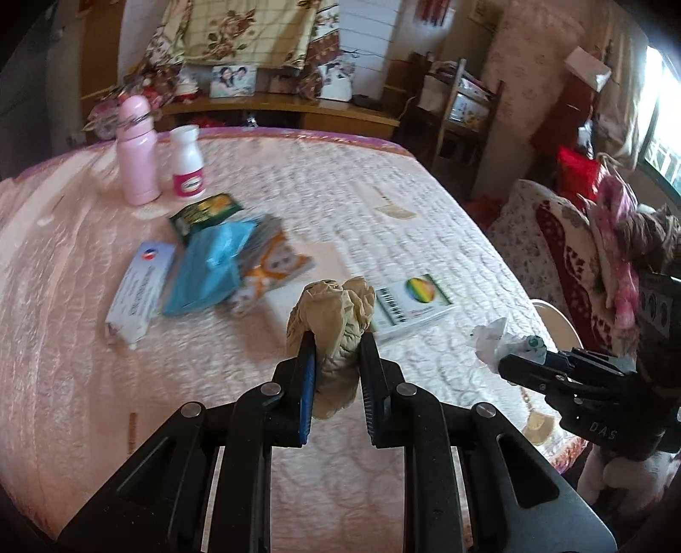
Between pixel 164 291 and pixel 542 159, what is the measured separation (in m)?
1.883

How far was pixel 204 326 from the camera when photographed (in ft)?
0.692

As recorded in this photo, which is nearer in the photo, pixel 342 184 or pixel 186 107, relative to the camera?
pixel 342 184

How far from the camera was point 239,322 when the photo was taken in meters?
0.223

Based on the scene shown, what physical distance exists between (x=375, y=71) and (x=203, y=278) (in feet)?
5.672

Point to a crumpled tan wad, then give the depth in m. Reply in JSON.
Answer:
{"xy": [330, 315], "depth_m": 0.112}

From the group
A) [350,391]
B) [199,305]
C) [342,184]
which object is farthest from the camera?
[342,184]

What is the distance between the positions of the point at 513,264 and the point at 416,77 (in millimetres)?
1312

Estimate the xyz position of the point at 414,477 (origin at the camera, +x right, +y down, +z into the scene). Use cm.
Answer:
(1.7, 4.5, 4.5)

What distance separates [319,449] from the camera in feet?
0.533

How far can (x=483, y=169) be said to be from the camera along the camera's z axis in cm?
138.1

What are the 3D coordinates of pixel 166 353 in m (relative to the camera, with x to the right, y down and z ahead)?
(-0.146, 0.065, 0.184)

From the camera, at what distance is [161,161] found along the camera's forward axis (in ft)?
1.329

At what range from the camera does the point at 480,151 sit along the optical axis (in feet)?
4.259

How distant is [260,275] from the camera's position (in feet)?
0.732

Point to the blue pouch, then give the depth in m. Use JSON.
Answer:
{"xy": [204, 272], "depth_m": 0.208}

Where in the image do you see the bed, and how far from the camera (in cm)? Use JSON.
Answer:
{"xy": [426, 179], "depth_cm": 56.1}

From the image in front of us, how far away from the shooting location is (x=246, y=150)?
1.580 ft

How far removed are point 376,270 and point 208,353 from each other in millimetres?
204

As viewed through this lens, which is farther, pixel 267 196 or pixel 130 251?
pixel 267 196
